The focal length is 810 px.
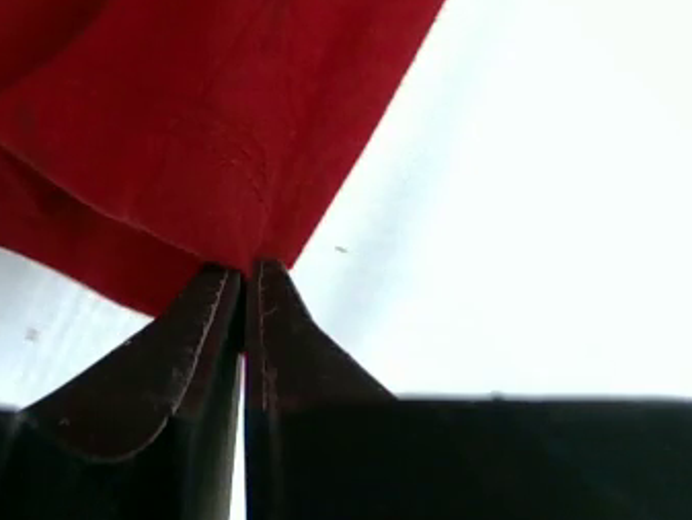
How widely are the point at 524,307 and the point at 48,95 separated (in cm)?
17.6

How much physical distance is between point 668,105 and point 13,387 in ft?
0.76

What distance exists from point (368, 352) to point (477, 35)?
4.15 inches

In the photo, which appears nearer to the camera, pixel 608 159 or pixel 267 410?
pixel 267 410

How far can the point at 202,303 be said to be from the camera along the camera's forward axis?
0.12m

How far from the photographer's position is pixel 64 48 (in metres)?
0.19

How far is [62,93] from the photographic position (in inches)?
7.19

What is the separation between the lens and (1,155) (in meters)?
0.19

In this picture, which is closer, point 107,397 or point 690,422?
point 690,422

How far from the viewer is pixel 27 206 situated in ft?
0.64

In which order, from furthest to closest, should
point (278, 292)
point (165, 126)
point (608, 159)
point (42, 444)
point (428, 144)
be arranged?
point (608, 159) > point (428, 144) > point (165, 126) > point (278, 292) > point (42, 444)

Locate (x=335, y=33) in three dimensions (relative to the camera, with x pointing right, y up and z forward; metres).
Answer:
(-0.003, 0.059, 0.206)

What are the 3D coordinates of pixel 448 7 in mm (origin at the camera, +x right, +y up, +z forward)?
(30, 75, 237)

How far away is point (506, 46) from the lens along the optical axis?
0.818 ft

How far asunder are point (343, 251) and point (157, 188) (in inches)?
3.20

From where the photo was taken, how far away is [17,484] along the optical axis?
0.03 m

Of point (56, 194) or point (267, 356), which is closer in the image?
point (267, 356)

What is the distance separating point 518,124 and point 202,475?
0.689 ft

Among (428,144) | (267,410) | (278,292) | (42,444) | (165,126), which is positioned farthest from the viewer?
(428,144)

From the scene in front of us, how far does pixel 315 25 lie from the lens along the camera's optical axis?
0.20 metres

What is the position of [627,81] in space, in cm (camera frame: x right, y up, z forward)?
(9.4, 6.0, 27.3)

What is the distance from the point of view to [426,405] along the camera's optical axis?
0.04m
